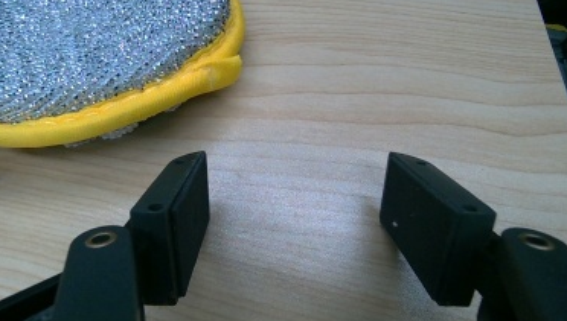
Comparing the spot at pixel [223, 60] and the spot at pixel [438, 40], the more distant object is the spot at pixel [438, 40].
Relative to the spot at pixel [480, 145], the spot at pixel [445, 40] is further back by 2.6 cm.
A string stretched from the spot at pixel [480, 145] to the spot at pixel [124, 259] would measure 12.5 cm.
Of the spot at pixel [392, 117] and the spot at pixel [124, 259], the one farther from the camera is the spot at pixel [392, 117].
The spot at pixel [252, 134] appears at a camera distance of 12.5 cm.
